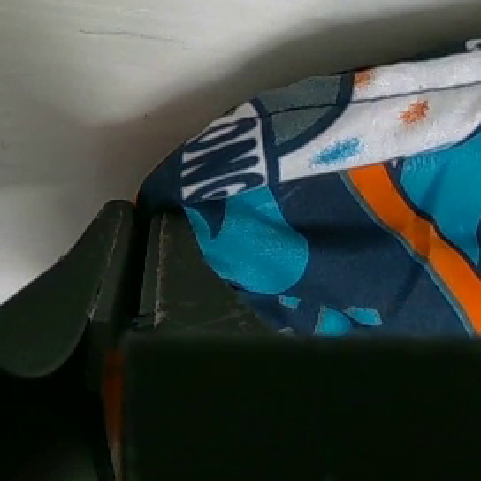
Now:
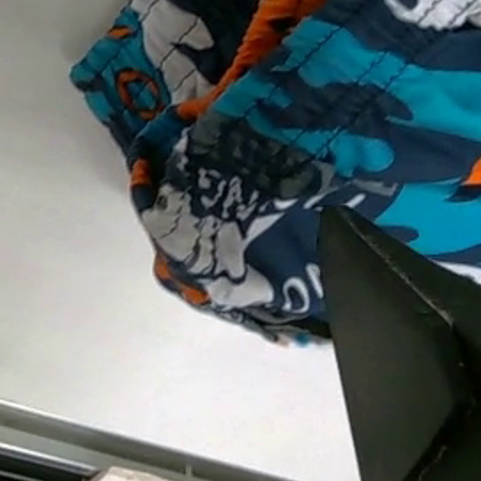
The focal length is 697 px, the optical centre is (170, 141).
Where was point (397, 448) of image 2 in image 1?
on the gripper
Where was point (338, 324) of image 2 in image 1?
on the gripper
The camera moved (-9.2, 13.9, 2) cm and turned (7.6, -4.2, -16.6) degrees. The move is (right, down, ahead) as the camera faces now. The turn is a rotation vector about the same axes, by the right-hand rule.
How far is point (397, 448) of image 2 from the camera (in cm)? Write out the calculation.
In image 1: it moves with the camera, so can't triangulate
Estimated depth ≈ 9.5 cm
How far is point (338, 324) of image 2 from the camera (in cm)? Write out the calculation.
In image 1: it moves with the camera, so can't triangulate
Estimated depth ≈ 12.9 cm
